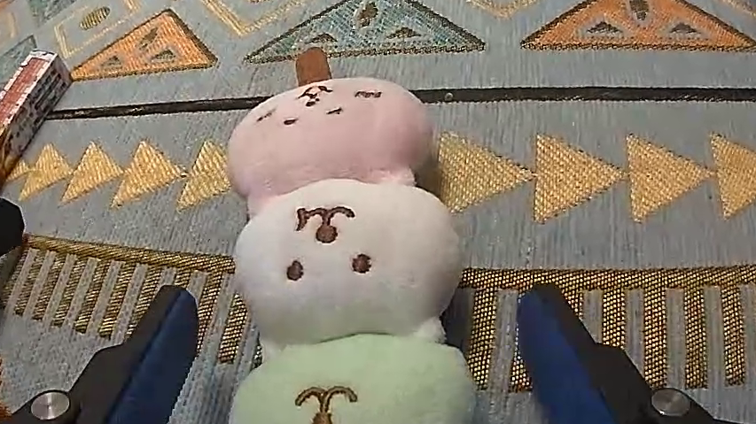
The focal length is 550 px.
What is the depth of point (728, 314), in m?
0.11
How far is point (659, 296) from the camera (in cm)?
11.5
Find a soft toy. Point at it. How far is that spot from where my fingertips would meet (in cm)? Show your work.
Where the fingertips would meet: at (358, 300), depth ≈ 12.9 cm
Soft toy: at (336, 257), depth ≈ 10.7 cm
Ahead = object depth - fingertip depth = 10.7 - 12.9 = -2.2 cm
Right of the fingertips ≈ -0.5 cm
Down from the fingertips ≈ -1.5 cm
Total distance = √(ahead² + right² + down²) = √((-2.2)² + (-0.5)² + (-1.5)²) = 2.7 cm
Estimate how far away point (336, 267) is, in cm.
10.6
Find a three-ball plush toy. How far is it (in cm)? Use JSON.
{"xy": [355, 416], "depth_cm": 8.8}
